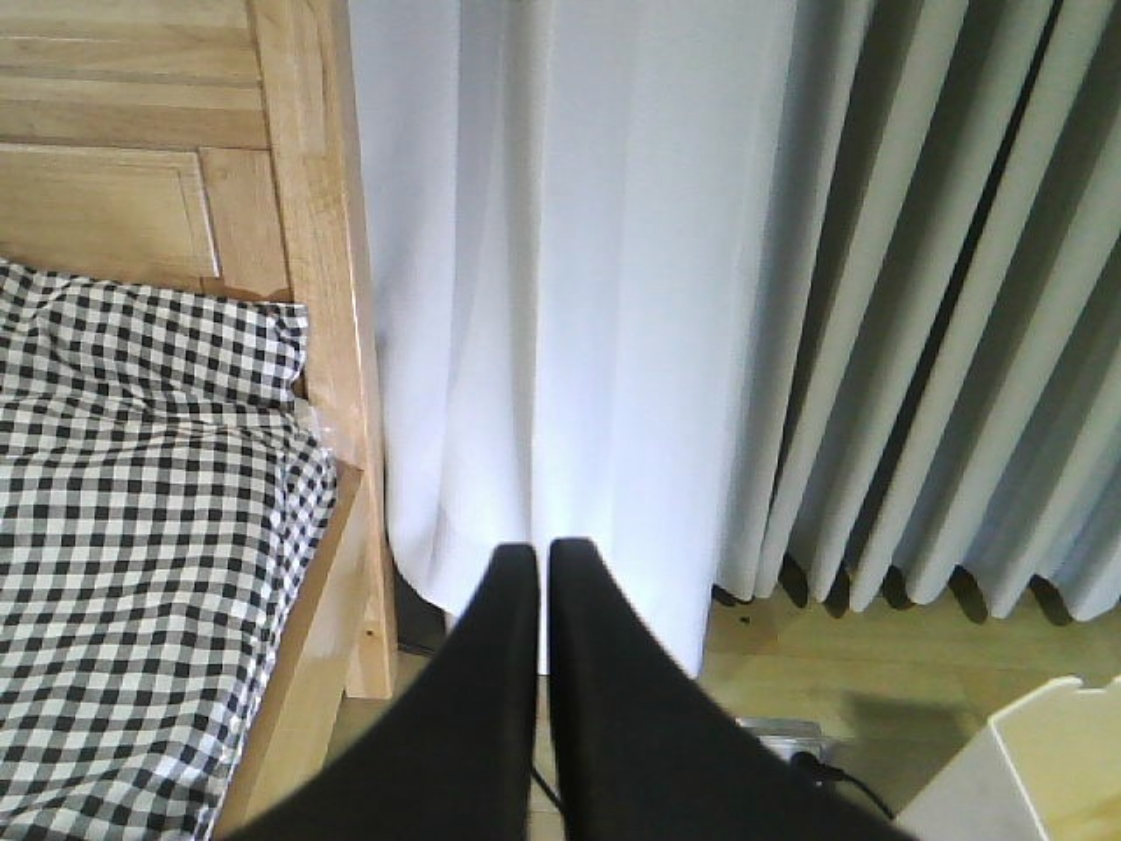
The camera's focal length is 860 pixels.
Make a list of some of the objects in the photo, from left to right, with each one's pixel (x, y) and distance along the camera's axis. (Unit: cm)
black white checkered sheet: [165, 505]; 67.8 cm
wooden bed frame: [204, 146]; 76.4 cm
white curtain: [664, 284]; 91.6 cm
white curtain: [955, 396]; 109.3 cm

